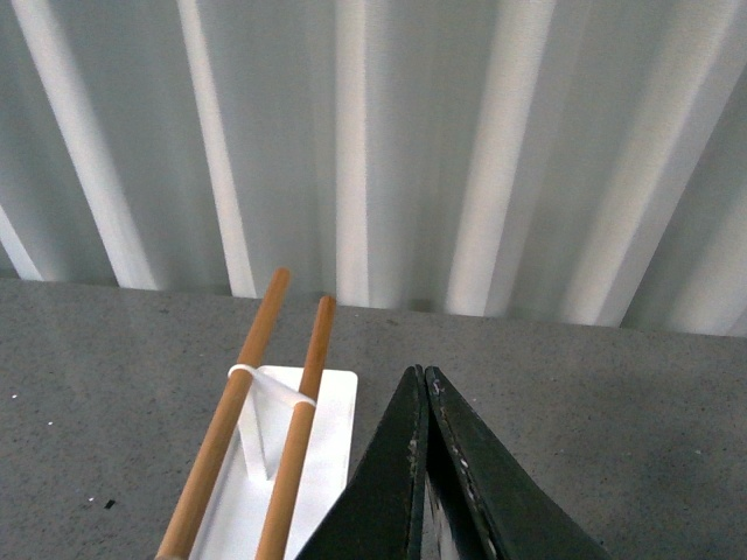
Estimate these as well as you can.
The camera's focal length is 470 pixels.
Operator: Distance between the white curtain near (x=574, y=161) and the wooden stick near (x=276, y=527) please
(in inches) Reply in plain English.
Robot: The vector from the white curtain near (x=574, y=161) to the wooden stick near (x=276, y=527) has a length of 18in.
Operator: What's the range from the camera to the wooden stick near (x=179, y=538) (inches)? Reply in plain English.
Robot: The estimated depth of the wooden stick near (x=179, y=538) from the camera is 8in.
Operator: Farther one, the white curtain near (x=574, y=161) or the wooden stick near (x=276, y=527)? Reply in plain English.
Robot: Ranking the white curtain near (x=574, y=161) and the wooden stick near (x=276, y=527) by depth, the farther comes out as the white curtain.
